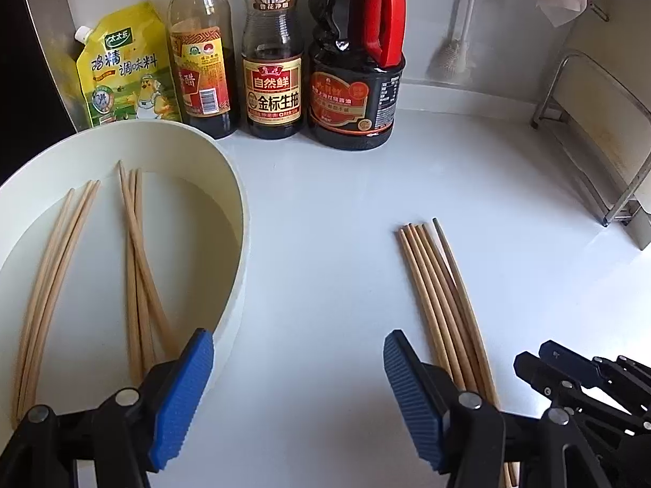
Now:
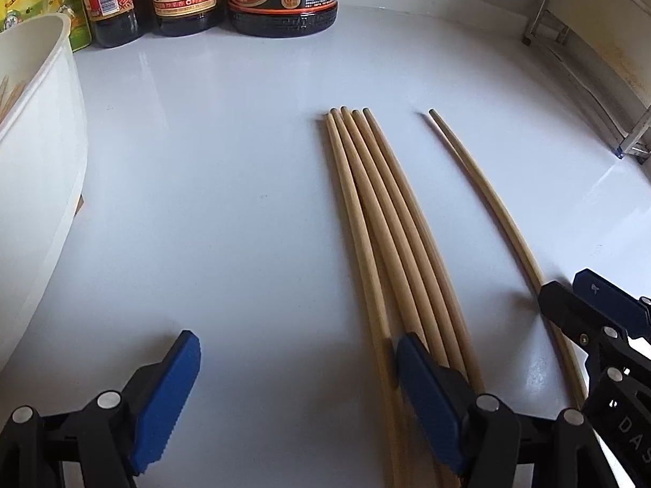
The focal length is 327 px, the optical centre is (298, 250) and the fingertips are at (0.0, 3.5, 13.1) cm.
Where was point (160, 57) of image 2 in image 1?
[252, 155]
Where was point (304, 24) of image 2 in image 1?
[370, 140]
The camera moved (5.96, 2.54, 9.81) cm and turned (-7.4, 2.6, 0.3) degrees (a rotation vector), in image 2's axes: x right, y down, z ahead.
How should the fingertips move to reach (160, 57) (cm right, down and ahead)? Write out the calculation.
In image 1: (252, 155)
Lens distortion: too large to triangulate
Depth by eye ≈ 22.0 cm
Right of the camera ≈ -11.6 cm
Down from the camera ≈ -16.2 cm
Offset = (right, down, depth) - fingertips = (-11.6, -16.2, 22.0) - (0.0, 3.5, 13.1) = (-11.6, -19.7, 8.9) cm
Is that point where the fingertips would close? no
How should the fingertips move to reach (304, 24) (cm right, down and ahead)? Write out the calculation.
In image 1: (370, 140)
Lens distortion: too large to triangulate
Depth by eye ≈ 22.4 cm
Right of the camera ≈ 0.4 cm
Down from the camera ≈ -18.7 cm
Offset = (right, down, depth) - fingertips = (0.4, -18.7, 22.4) - (0.0, 3.5, 13.1) = (0.4, -22.2, 9.3) cm
Is that point where the fingertips would close? no
